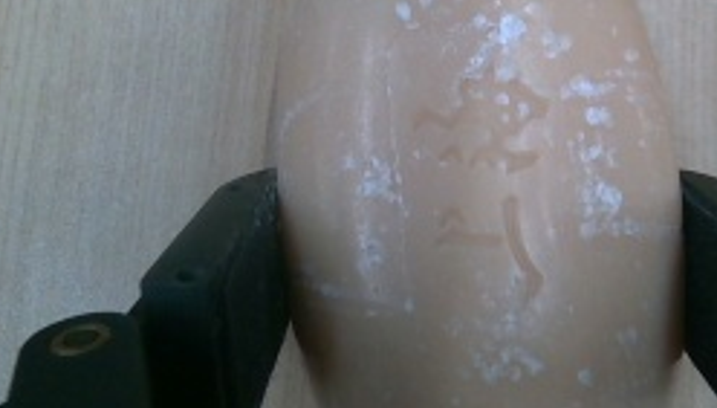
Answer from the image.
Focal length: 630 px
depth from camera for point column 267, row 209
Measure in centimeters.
8 centimeters
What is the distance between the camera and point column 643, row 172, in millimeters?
75 millimeters
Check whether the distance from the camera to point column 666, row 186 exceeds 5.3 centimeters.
Yes
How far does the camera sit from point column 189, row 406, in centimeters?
7 centimeters
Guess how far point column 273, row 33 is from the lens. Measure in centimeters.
11 centimeters
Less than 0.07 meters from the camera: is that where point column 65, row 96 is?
No
